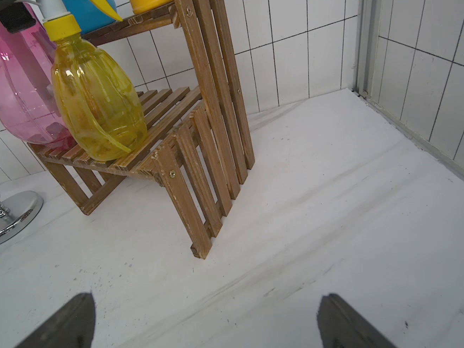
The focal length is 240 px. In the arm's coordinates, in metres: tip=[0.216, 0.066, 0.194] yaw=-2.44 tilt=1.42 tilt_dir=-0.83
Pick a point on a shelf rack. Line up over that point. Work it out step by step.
Shelf rack: at (210, 79)
Where the gripper would land: below the picture
Error right in the picture ~ 0.004 m
Error up in the picture ~ 0.259 m
Picture right, in the arm's axes = (cos(yaw), sin(yaw)) = (cos(-2.44), sin(-2.44)) = (-0.764, -0.645)
Picture up, in the arm's axes = (-sin(yaw), cos(yaw)) = (0.645, -0.764)
Move = error right * picture right + error up * picture up = 0.004 * (-0.764, -0.645) + 0.259 * (0.645, -0.764) = (0.164, -0.200) m
Target = tip + move = (0.216, 0.066) + (0.164, -0.200) = (0.380, -0.134) m
Distance to move = sqrt(0.164**2 + (-0.200)**2) = 0.259 m
Already lined up (within 0.02 m)? 0.259 >= 0.02, so no
